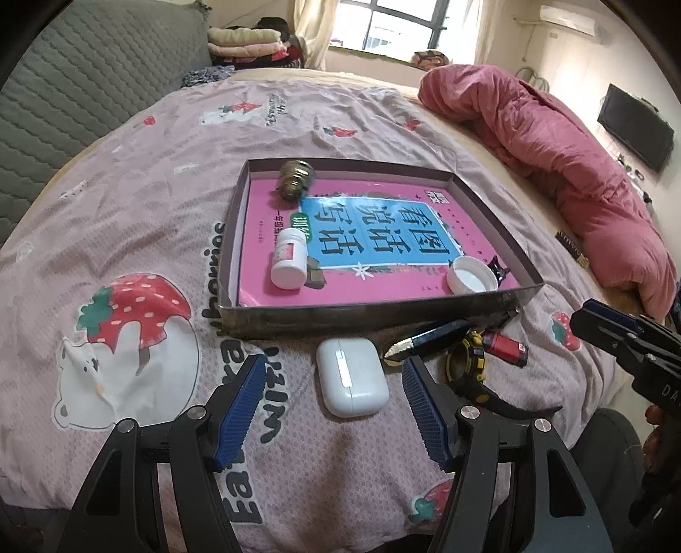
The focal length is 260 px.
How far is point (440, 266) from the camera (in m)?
0.248
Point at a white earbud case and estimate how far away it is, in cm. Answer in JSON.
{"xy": [350, 376], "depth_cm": 16.3}
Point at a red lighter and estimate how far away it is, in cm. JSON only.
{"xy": [506, 347], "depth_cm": 20.5}
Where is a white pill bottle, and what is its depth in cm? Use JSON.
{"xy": [289, 264], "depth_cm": 18.6}
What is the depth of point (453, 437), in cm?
6.6
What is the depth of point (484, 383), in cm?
18.5
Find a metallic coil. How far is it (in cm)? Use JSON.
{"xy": [295, 176], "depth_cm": 25.8}
